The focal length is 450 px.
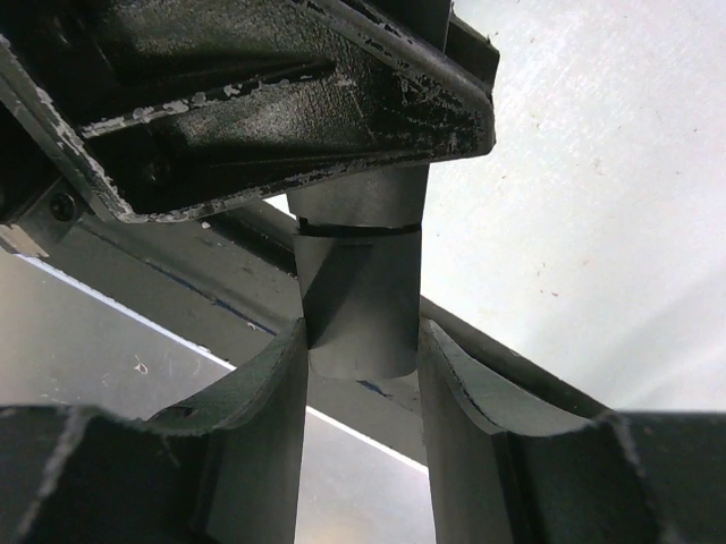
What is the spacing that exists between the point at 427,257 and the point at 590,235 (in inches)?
4.04

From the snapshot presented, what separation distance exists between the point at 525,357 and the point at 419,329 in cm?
22.5

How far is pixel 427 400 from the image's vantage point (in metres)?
0.117

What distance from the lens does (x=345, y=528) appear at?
52.8cm

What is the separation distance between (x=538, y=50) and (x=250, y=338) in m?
0.288

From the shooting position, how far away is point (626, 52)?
0.214 meters

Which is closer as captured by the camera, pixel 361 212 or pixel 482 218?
pixel 361 212

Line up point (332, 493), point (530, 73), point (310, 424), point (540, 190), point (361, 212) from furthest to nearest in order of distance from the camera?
point (332, 493), point (310, 424), point (540, 190), point (530, 73), point (361, 212)

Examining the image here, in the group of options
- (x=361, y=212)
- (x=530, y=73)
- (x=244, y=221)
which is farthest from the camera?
(x=244, y=221)

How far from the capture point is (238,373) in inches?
3.75

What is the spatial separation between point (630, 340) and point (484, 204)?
0.495 feet

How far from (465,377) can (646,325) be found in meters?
0.273

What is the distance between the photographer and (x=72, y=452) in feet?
0.108

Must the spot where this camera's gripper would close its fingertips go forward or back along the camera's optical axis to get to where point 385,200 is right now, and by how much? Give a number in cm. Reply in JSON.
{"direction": "back", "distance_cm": 3.1}

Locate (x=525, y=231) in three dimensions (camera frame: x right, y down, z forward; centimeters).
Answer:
(9.9, -2.7, 27.8)

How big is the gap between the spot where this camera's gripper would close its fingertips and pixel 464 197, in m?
0.151

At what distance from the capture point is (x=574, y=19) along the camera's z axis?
21.1cm

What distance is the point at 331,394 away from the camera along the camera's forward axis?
0.391m

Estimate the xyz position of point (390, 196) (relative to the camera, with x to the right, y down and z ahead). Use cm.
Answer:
(0.6, -2.1, 11.8)

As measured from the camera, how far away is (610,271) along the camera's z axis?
0.285 metres

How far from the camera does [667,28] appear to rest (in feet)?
0.676

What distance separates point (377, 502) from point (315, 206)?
0.449 m

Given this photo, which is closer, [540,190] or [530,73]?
[530,73]

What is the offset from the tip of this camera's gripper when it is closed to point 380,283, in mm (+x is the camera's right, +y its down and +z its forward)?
(5, -14, -15)

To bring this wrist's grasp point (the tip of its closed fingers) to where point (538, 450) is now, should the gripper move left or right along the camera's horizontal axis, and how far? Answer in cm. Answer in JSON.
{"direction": "right", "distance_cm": 1.9}

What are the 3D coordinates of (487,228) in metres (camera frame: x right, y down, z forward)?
(0.076, -0.030, 0.281)
